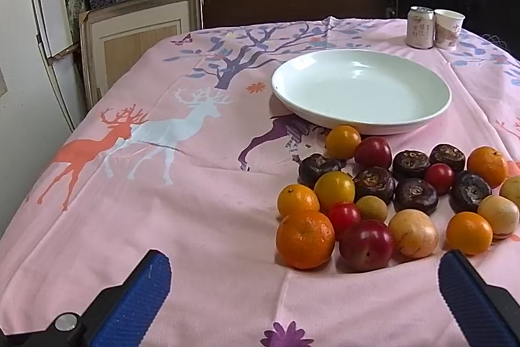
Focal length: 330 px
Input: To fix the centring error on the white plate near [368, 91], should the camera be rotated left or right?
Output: Right
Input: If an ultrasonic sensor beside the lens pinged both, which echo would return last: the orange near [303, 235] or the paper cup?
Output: The paper cup
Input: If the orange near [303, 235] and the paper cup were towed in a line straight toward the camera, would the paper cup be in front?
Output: No
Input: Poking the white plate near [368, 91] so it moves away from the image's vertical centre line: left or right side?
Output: Left
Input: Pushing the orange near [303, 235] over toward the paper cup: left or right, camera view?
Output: Right
